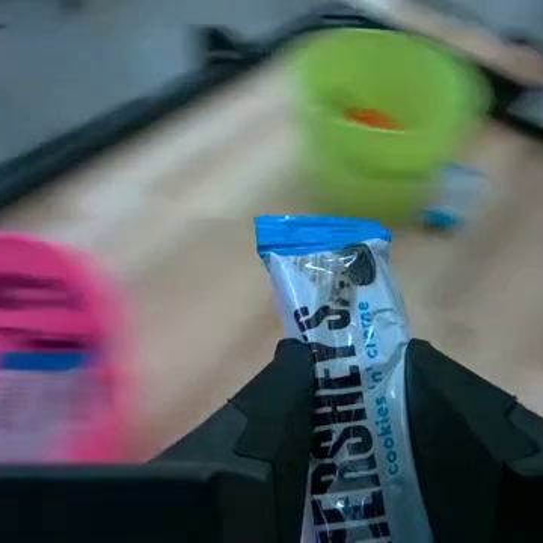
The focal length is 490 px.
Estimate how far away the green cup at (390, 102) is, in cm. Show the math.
Physical size ≈ 16.2 cm
Opposite edges: (390, 32), (390, 219)
Apparent size = 219 - 32 = 187 px
Distance = focal length × physical size / apparent size = 490 × 16.2 / 187 = 42.4 cm
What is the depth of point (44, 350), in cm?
30.6
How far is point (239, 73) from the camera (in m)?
0.561
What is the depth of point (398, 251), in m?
0.425
